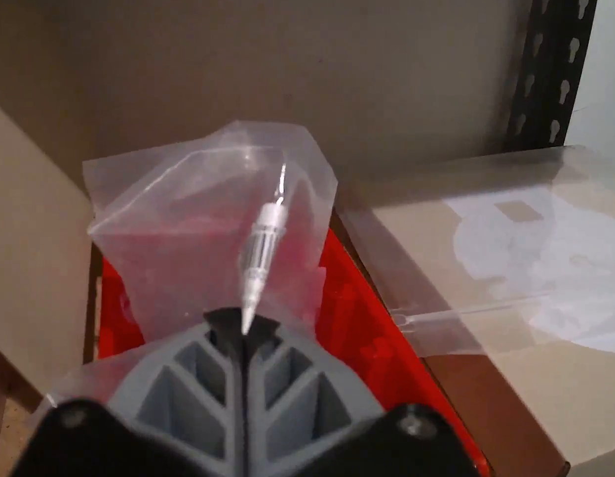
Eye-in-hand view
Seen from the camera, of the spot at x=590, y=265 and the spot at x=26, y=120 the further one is the spot at x=590, y=265.
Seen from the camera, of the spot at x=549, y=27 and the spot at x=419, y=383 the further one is the spot at x=549, y=27.
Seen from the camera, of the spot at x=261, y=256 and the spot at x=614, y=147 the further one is the spot at x=614, y=147.
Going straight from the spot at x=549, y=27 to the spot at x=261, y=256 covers 400 millimeters.
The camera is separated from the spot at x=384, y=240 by 273 millimeters.
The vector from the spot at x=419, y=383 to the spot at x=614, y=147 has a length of 512 millimeters.
